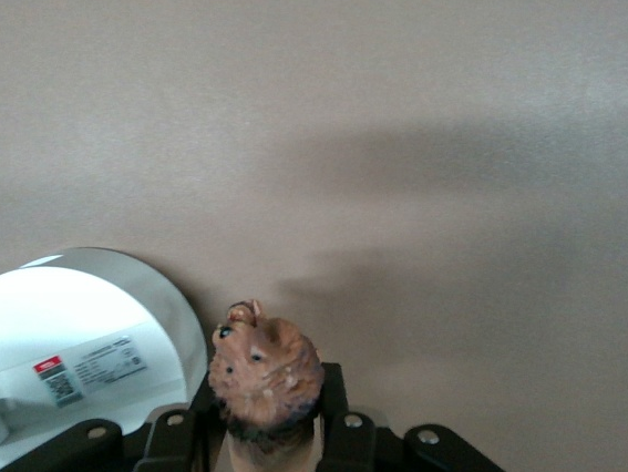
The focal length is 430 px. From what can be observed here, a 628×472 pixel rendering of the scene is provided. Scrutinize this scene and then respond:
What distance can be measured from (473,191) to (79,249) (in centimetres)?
19.7

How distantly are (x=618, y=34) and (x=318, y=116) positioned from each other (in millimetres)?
139

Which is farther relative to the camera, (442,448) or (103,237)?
(103,237)

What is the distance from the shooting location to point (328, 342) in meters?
0.224

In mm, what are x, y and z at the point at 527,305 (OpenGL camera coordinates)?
(109, -35, -221)

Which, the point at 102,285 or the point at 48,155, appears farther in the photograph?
the point at 48,155

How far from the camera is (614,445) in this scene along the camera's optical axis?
23.5cm

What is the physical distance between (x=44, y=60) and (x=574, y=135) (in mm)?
252

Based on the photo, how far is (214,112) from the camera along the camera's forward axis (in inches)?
7.98

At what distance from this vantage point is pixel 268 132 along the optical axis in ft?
0.671

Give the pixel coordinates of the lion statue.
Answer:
(265, 377)

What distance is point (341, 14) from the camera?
19.5 centimetres

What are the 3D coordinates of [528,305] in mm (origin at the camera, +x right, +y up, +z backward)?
(110, -35, -221)

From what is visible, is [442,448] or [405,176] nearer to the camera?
[442,448]

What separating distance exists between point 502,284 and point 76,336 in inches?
8.11

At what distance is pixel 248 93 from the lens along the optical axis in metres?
0.201

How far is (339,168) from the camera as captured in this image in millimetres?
208

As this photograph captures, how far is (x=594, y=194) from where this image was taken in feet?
0.690
